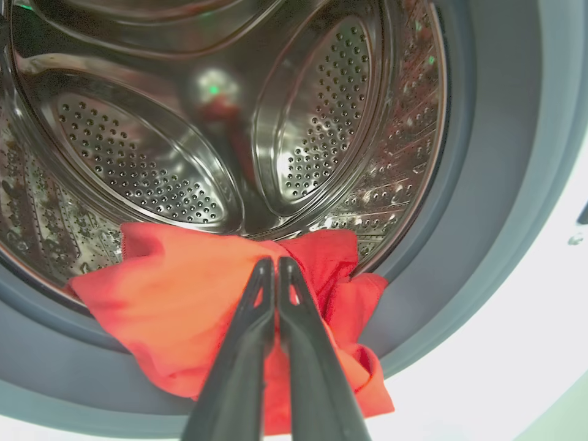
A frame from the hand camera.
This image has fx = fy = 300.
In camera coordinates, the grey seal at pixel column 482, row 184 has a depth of 156 mm.
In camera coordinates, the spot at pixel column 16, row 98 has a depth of 365 mm.
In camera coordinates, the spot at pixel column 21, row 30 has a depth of 344 mm.
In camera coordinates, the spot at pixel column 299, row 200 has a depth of 524 mm.
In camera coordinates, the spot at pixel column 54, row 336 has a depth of 188 mm.
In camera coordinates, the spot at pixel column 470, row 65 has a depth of 142 mm.
